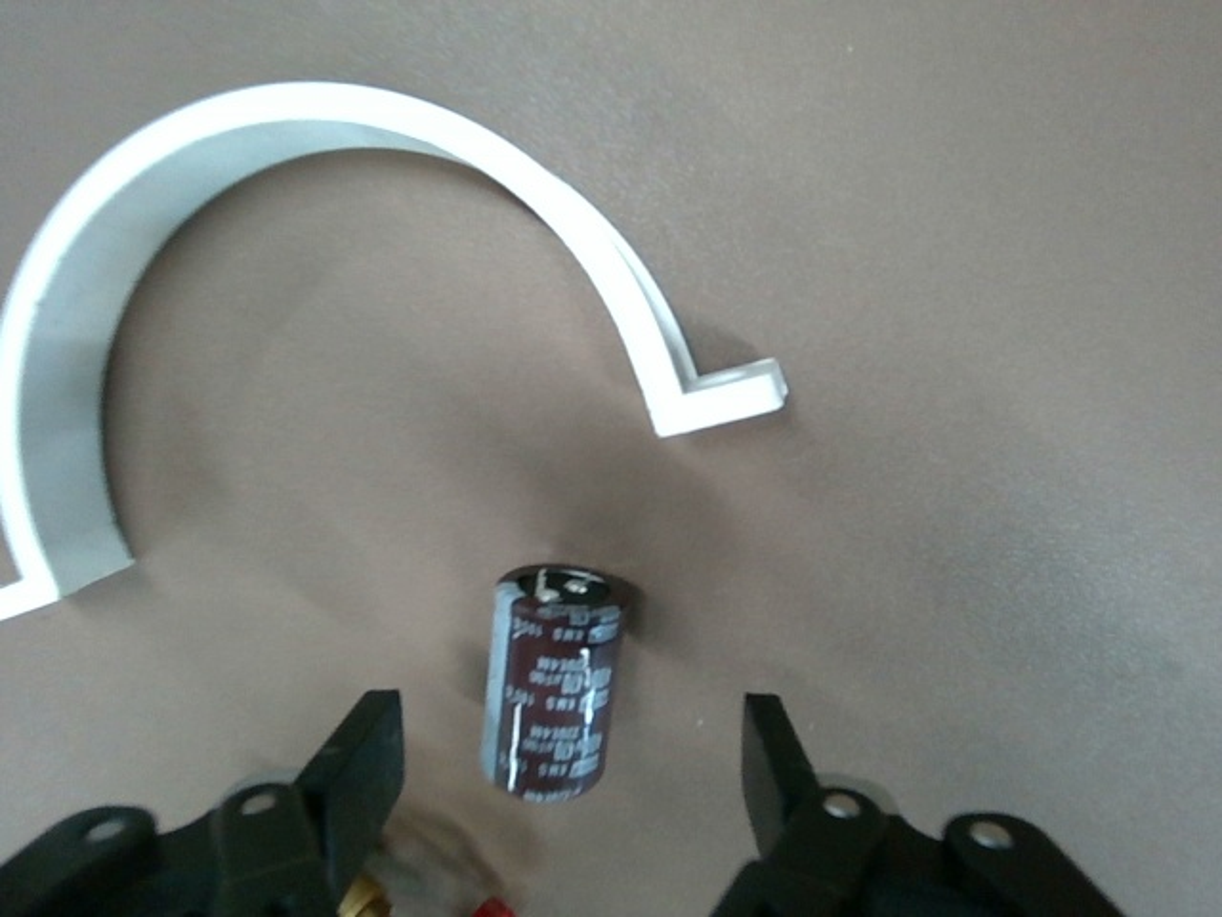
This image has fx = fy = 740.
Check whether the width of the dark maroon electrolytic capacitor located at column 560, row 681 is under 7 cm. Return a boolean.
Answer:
True
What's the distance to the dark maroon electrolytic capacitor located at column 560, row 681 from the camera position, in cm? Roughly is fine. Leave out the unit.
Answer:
16
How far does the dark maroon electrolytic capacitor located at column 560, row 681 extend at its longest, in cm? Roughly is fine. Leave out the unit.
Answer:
5
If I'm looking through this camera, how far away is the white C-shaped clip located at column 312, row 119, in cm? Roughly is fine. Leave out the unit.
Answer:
15
